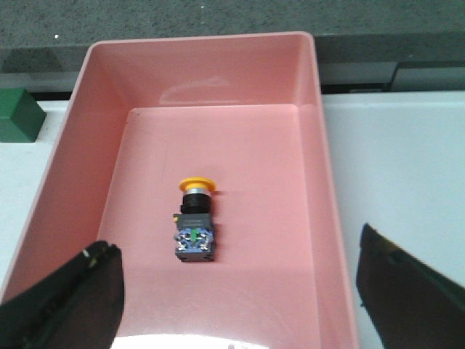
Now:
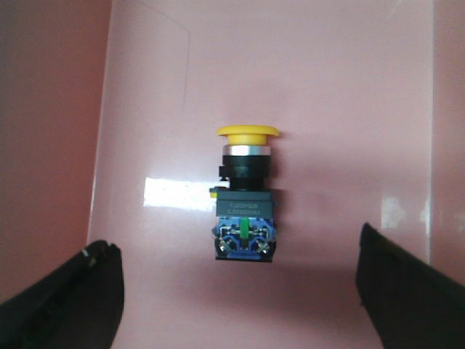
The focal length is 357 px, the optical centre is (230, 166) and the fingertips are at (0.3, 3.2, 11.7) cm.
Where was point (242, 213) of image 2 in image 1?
[192, 225]
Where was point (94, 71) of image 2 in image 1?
[110, 163]
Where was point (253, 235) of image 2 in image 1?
[199, 239]
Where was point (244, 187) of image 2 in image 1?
[194, 212]
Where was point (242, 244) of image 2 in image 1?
[191, 244]
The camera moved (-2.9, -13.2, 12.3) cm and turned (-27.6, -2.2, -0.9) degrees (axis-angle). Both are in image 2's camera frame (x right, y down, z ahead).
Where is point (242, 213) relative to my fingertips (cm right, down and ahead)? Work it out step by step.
In image 1: (192, 225)
Lens distortion: small
With the camera's turn undone = (192, 225) rotated by (27.6, 2.2, 0.9) degrees = (205, 48)
Parallax in y = 48 - 213 = -165 px
Pixels from centre = 48 - 166 = -118 px
Depth = (focal length × move down - pixels from centre × move ahead) / parallax = (357 × (-13.2) - (-118) × 12.3) / (-165) = (-4712.4 - (-1451.4)) / (-165) = -3261 / (-165) = 19.8 cm
Right of the camera = (x - centre x) × depth / focal length = (242 - 230) × 19.8 / 357 = 0.7 cm
Down from the camera = (y - centre y) × depth / focal length = (213 - 166) × 19.8 / 357 = 2.6 cm
From the fingertips = (right, down, depth) - fingertips = (0.7, 2.6, 19.8) - (0.3, 3.2, 11.7) = (0.4, -0.6, 8.1) cm
Between the fingers? no
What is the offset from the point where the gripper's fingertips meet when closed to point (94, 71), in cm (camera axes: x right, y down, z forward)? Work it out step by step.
In image 1: (110, 163)
Lens distortion: small
With the camera's turn undone = (110, 163) rotated by (27.6, 2.2, 0.9) degrees = (112, -25)
Parallax in y = -25 - 71 = -96 px
Pixels from centre = -25 - 166 = -191 px
Depth = (focal length × move down - pixels from centre × move ahead) / parallax = (357 × (-13.2) - (-191) × 12.3) / (-96) = (-4712.4 - (-2349.3)) / (-96) = -2363.1 / (-96) = 24.6 cm
Right of the camera ≈ -9.3 cm
Down from the camera ≈ -6.4 cm
From the fingertips = (right, down, depth) - fingertips = (-9.3, -6.4, 24.6) - (0.3, 3.2, 11.7) = (-9.6, -9.6, 12.9) cm
Between the fingers? no
